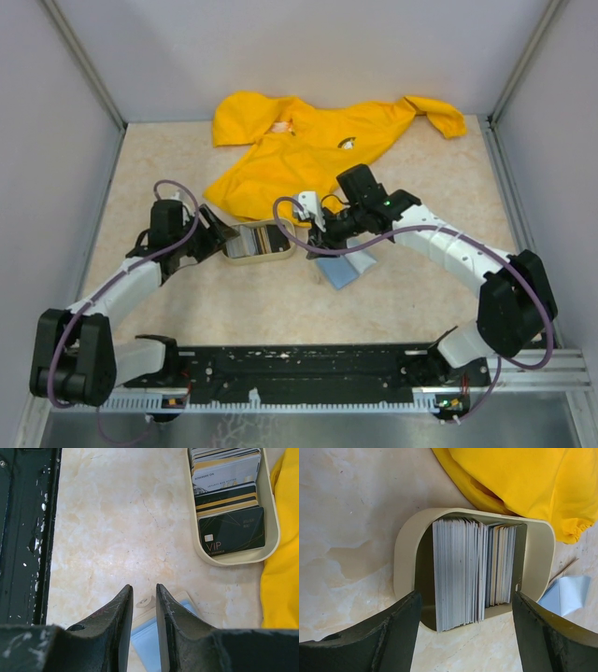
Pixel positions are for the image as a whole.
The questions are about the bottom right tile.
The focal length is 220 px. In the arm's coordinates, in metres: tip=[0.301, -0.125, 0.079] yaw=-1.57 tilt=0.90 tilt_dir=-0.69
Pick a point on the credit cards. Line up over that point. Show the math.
Credit cards: pixel (470, 573)
Going straight down, the gripper lands at: (443, 586)
Gap right in the picture ≈ 0.028 m
Gap up in the picture ≈ 0.006 m
Picture right, in the arm's axes = (cos(yaw), sin(yaw)) = (cos(-1.57), sin(-1.57)) = (0.001, -1.000)
Picture up, in the arm's axes = (-sin(yaw), cos(yaw)) = (1.000, 0.001)
Move = gap right * picture right + gap up * picture up = 0.028 * (0.001, -1.000) + 0.006 * (1.000, 0.001) = (0.006, -0.028) m
Target = tip + move = (0.301, -0.125) + (0.006, -0.028) = (0.307, -0.153) m
Length of the move = sqrt(0.006^2 + (-0.028)^2) = 0.029 m
Lined up before the move (within 0.02 m)? 0.029 >= 0.02, so no
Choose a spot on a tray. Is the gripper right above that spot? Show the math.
Tray: pixel (405, 548)
Going straight down, the gripper lands at: (443, 586)
Gap right in the picture ≈ -0.026 m
Gap up in the picture ≈ 0.031 m
Picture right, in the arm's axes = (cos(yaw), sin(yaw)) = (cos(-1.57), sin(-1.57)) = (0.001, -1.000)
Picture up, in the arm's axes = (-sin(yaw), cos(yaw)) = (1.000, 0.001)
Move = gap right * picture right + gap up * picture up = -0.026 * (0.001, -1.000) + 0.031 * (1.000, 0.001) = (0.031, 0.026) m
Target = tip + move = (0.301, -0.125) + (0.031, 0.026) = (0.332, -0.099) m
Length of the move = sqrt(0.031^2 + 0.026^2) = 0.040 m
Lined up (within 0.02 m)? 0.040 >= 0.02, so no
